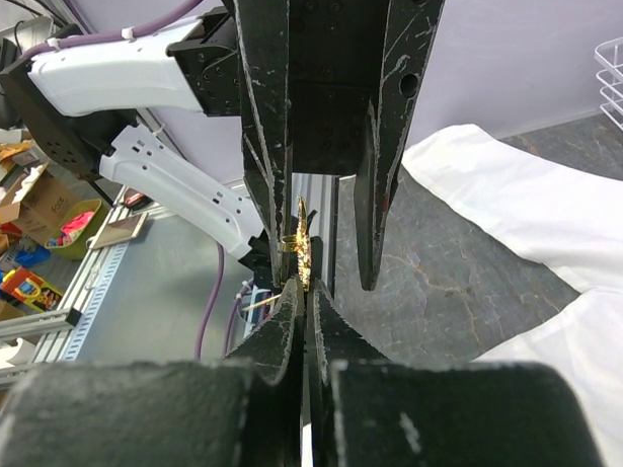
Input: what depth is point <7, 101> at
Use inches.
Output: Point <7, 101> sits about 17.3 in away.
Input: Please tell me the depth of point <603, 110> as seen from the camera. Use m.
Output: It's about 0.610 m away.
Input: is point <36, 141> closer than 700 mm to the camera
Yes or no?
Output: Yes.
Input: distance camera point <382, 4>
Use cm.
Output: Point <382, 4> sits about 15.2 cm away.
